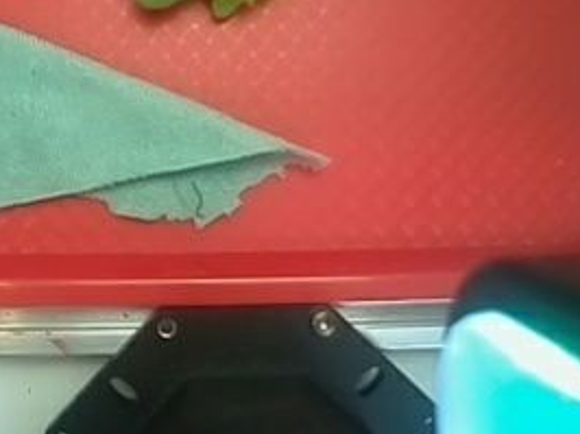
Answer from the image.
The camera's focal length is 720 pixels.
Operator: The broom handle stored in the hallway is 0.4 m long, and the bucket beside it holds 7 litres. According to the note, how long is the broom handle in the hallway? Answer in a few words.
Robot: 0.4 m
Operator: How far is the point at [382, 297] from me, looking through this camera?
Robot: 294 millimetres
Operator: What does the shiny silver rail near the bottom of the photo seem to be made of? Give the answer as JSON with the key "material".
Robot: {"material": "metal"}
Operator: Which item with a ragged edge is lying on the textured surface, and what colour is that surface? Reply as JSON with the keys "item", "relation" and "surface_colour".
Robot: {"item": "cloth", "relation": "on", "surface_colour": "red"}
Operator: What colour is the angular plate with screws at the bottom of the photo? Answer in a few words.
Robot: Black
Operator: Work out how far the red tray at [179, 267] is from the camera's viewpoint.
Robot: 284 millimetres
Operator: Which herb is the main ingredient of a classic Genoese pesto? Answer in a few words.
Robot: Basil
Operator: Say how far the point at [502, 243] is from the red tray at [179, 267].
Robot: 134 millimetres
